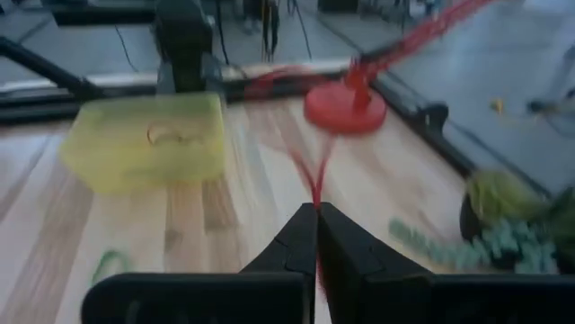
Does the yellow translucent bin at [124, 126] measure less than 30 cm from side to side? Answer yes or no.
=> Yes
